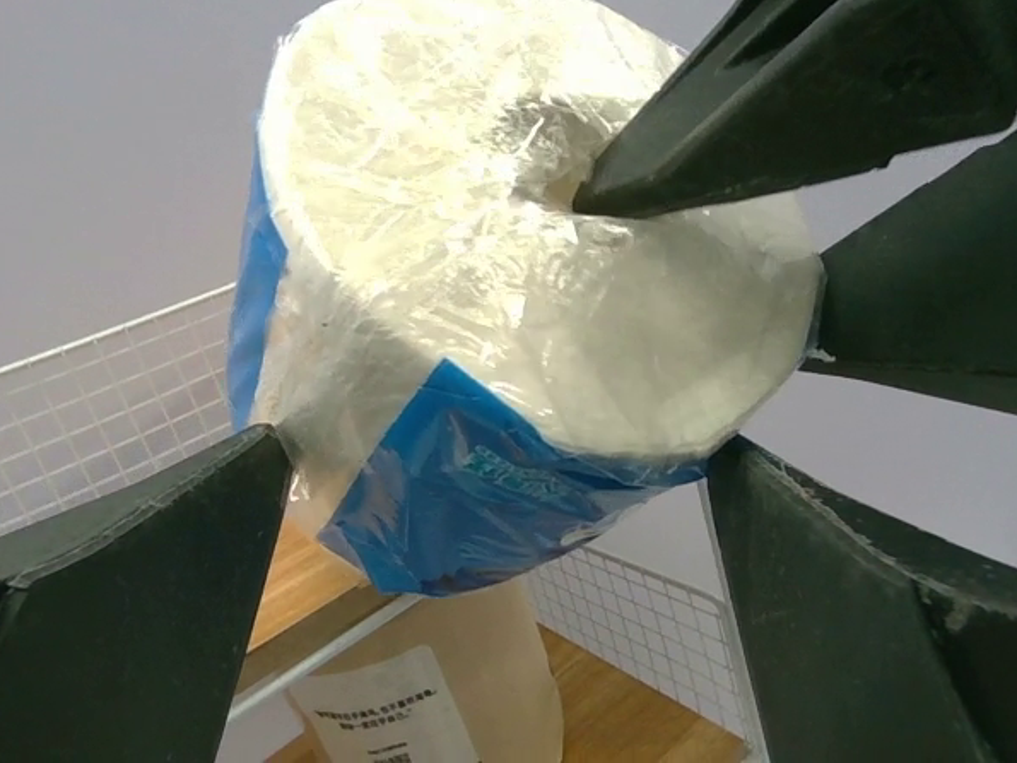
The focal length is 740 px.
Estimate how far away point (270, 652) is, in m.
0.179
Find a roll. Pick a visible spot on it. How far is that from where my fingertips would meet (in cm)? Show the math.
Where the fingertips would meet: at (495, 446), depth ~ 14.9 cm
Roll: at (506, 356), depth ~ 10.8 cm
Ahead = object depth - fingertip depth = 10.8 - 14.9 = -4.1 cm
Right of the fingertips ~ 0.3 cm
Down from the fingertips ~ -1.8 cm
Total distance = sqrt(ahead**2 + right**2 + down**2) = sqrt((-4.1)**2 + 0.3**2 + (-1.8)**2) = 4.5 cm
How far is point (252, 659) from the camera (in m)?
0.176
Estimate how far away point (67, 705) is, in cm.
7.8
